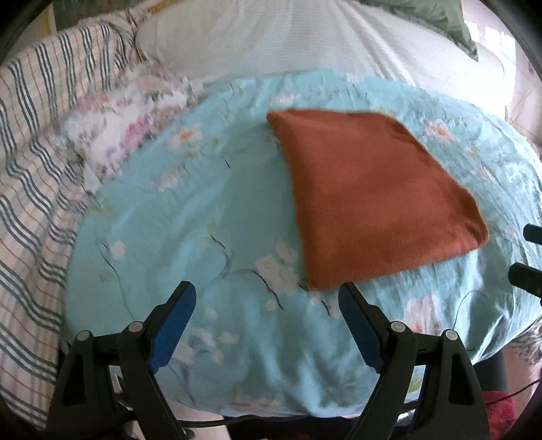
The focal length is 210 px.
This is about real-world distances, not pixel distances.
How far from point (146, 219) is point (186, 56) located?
514 millimetres

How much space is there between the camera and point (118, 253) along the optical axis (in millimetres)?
224

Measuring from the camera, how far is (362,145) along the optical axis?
0.233m

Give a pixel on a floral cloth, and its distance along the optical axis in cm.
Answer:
[118, 135], 33.5 cm

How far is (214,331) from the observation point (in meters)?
0.157

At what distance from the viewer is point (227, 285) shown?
183 mm

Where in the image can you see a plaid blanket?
(30, 162)

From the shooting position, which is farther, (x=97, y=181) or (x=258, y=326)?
(x=97, y=181)

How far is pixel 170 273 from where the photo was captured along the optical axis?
0.198 meters

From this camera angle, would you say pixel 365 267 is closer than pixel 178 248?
Yes

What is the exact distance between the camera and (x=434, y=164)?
0.194m

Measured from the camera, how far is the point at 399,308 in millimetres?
143

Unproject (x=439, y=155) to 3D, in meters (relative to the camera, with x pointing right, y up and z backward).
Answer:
(0.329, 0.136, -0.278)

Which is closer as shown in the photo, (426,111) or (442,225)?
(442,225)

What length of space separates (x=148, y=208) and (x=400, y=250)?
1.013 feet

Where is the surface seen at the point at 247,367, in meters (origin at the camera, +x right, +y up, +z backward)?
(-0.015, -0.109, -0.137)

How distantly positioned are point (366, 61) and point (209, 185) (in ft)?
1.827

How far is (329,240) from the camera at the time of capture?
0.547ft

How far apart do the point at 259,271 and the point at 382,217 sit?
0.123 m
